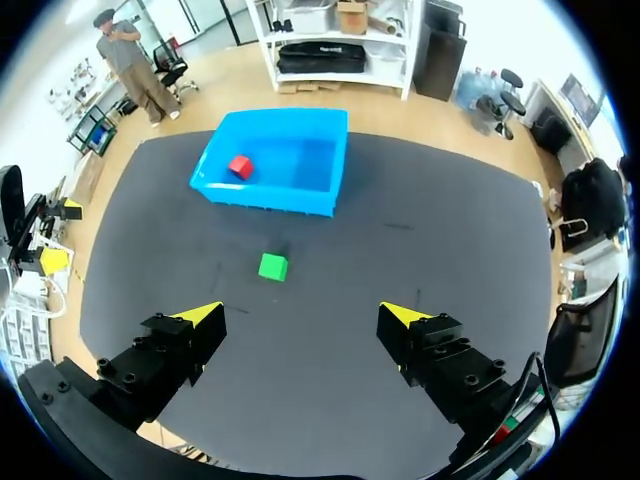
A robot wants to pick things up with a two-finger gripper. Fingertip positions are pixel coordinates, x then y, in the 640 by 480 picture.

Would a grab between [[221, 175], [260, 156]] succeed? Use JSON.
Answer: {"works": false, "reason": "blocked"}

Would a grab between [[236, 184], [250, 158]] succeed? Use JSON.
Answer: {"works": true}

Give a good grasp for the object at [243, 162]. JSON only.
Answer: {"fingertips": [[234, 182], [253, 160]]}

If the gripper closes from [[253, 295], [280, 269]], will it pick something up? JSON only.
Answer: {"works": false, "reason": "finger_hits_object"}

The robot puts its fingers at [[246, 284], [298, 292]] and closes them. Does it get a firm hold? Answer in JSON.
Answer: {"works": false, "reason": "slips"}

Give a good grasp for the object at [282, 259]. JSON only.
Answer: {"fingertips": [[258, 265], [293, 272]]}

